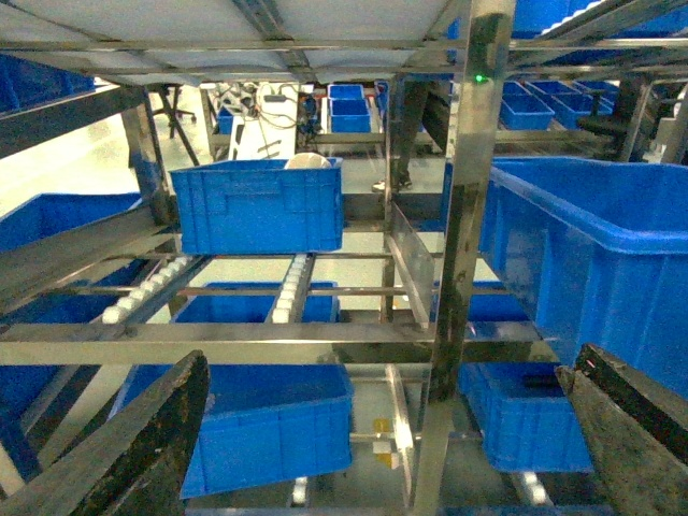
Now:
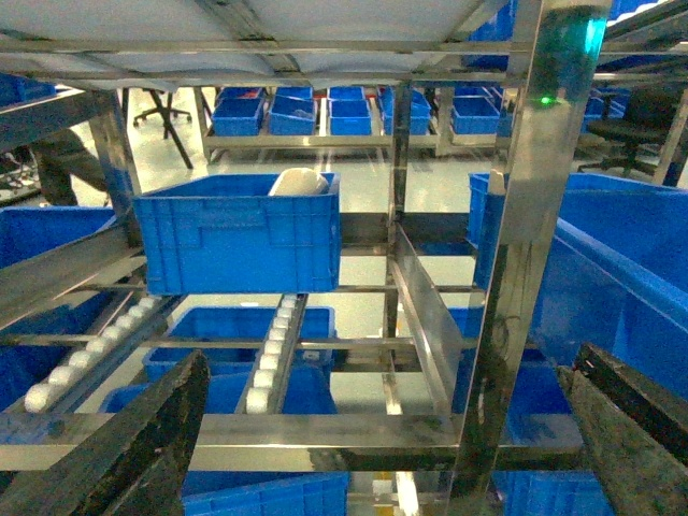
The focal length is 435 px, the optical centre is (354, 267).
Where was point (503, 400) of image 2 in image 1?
[465, 304]
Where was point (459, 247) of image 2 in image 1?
hidden
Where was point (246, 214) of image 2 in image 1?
[265, 184]
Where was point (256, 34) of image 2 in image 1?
[278, 36]
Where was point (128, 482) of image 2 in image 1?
on the gripper
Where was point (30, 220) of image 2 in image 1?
[66, 203]
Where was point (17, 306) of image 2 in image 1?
[73, 265]
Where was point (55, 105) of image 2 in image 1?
[96, 99]
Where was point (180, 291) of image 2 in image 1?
[208, 251]
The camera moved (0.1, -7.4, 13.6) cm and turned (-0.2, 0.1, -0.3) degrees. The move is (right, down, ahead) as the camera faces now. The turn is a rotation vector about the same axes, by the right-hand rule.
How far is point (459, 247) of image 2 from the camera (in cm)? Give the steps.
In image 1: hidden, so can't triangulate
Depth ≈ 106.3 cm
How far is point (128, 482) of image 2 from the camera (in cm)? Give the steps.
In image 1: it moves with the camera, so can't triangulate
Depth ≈ 6.9 cm
